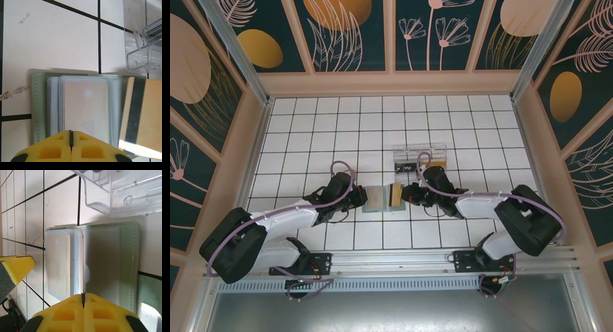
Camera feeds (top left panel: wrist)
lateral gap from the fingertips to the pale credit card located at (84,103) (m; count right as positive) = 0.012
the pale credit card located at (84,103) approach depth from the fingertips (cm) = 4.0
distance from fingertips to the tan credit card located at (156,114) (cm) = 10.7
